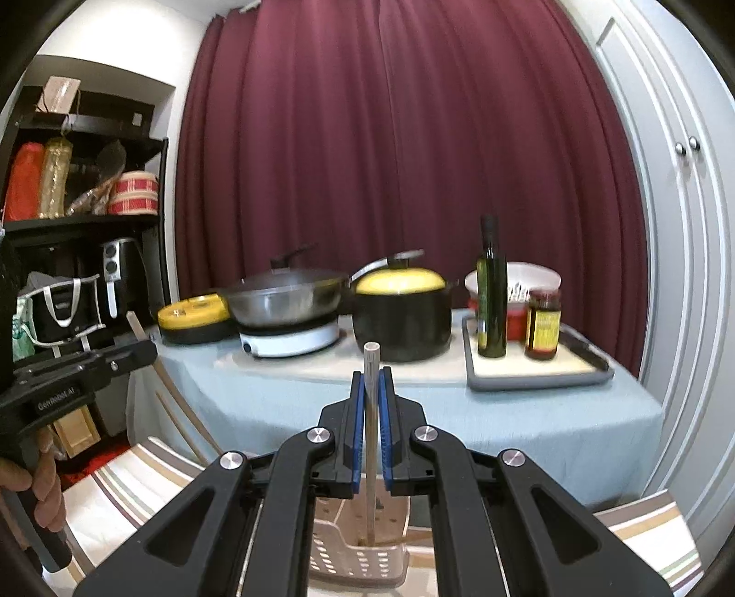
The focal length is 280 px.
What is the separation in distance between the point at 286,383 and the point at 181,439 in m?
0.372

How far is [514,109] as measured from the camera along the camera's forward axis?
2.113ft

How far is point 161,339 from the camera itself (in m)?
0.694

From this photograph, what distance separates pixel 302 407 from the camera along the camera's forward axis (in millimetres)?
482

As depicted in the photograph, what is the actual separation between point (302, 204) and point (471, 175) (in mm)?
599

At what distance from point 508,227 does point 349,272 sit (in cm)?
54.9

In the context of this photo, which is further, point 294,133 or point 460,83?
point 294,133

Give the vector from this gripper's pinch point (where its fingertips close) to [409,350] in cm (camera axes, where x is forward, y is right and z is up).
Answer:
(42.0, 7.3, -4.5)

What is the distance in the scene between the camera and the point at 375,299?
54.3 centimetres

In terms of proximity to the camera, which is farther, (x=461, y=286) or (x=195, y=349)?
(x=461, y=286)

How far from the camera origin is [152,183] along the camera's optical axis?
778 mm

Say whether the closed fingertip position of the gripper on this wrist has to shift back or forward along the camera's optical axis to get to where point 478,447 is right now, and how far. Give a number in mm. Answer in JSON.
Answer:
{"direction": "forward", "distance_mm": 226}

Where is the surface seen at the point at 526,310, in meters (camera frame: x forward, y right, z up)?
(0.507, 0.310, -0.003)

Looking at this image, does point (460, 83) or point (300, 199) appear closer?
point (460, 83)

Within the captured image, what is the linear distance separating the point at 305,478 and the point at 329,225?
959mm

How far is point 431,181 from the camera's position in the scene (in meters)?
0.791

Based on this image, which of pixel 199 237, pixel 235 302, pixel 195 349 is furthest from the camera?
pixel 199 237

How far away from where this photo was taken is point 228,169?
961 mm

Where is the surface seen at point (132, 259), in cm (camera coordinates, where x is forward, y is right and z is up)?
(74.6, -88.3, 18.3)

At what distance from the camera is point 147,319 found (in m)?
0.831

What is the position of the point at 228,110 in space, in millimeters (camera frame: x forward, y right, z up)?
(897, -634, 880)

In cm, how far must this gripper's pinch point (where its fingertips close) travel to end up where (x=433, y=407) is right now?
34.3

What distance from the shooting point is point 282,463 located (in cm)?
6.6

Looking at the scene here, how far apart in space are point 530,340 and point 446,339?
7.12 inches

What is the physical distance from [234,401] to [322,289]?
30.4 cm

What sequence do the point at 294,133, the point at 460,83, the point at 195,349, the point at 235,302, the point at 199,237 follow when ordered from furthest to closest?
the point at 199,237, the point at 294,133, the point at 460,83, the point at 195,349, the point at 235,302

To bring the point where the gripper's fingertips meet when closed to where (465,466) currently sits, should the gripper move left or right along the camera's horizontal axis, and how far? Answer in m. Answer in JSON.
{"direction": "right", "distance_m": 0.024}
